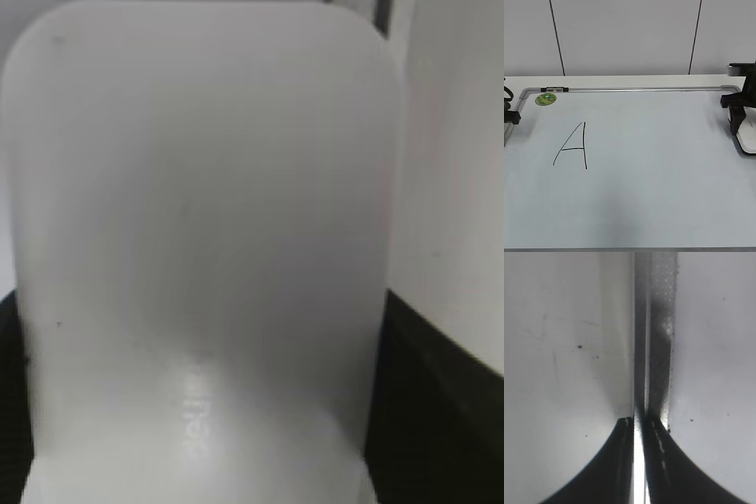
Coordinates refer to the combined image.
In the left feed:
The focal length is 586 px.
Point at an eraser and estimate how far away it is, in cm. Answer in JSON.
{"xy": [200, 192], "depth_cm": 9.0}
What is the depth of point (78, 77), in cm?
8.4
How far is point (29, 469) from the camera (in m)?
0.10
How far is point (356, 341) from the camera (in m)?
0.10
